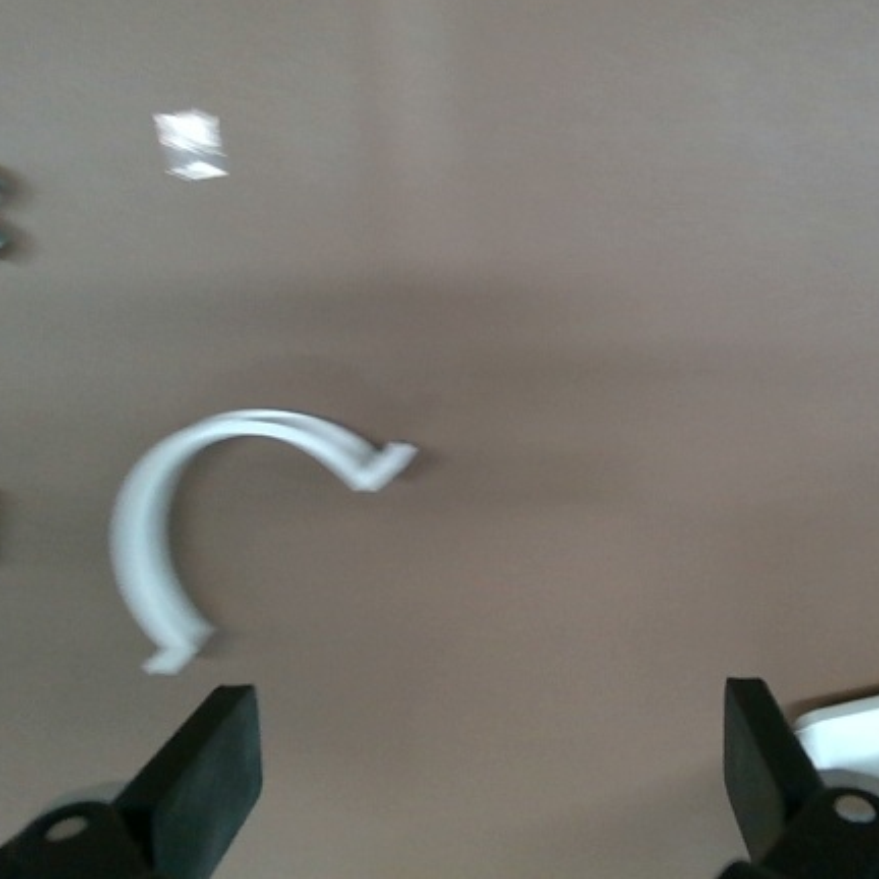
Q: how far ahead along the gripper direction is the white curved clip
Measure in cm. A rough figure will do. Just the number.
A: 29
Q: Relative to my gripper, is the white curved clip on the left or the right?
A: left
